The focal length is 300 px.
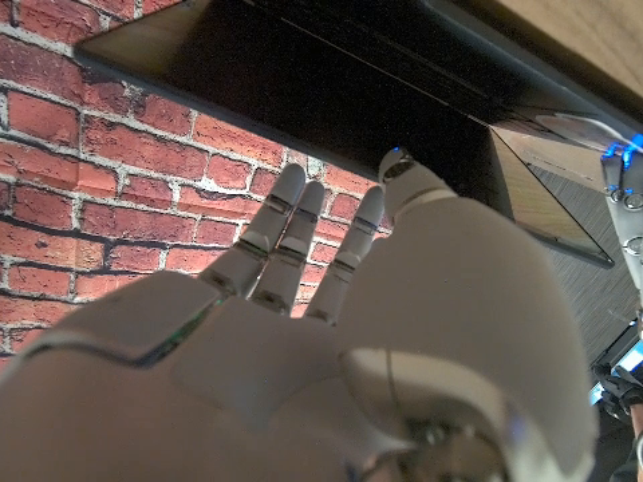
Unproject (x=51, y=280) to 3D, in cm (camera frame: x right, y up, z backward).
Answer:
(-51.5, -7.1, -60.0)

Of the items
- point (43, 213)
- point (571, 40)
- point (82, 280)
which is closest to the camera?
point (571, 40)

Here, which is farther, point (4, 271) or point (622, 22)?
point (4, 271)

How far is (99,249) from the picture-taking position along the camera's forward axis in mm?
605

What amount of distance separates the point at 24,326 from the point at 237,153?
52.7 centimetres

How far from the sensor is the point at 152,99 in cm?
53.8

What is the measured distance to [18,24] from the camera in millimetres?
448

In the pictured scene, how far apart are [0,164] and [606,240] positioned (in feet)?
6.95

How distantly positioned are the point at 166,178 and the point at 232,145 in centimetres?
13.9

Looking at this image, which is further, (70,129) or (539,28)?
(70,129)

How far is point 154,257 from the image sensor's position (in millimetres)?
658

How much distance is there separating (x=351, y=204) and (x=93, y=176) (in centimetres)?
53.8

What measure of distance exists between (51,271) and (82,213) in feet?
0.42

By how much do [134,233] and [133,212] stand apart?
0.139ft

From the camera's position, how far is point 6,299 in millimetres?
593

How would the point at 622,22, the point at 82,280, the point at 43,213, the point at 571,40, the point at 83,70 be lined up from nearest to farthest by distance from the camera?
the point at 622,22 → the point at 571,40 → the point at 83,70 → the point at 43,213 → the point at 82,280

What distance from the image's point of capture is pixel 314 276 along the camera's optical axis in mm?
866

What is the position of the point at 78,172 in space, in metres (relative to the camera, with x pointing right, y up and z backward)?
(-0.418, 0.109, -0.544)

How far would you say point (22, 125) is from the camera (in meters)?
0.50

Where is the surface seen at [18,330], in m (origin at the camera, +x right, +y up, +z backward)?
(-0.597, -0.164, -0.619)

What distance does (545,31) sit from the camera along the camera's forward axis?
4.42 inches

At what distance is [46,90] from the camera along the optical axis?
19.32 inches

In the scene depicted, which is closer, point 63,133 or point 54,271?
point 63,133
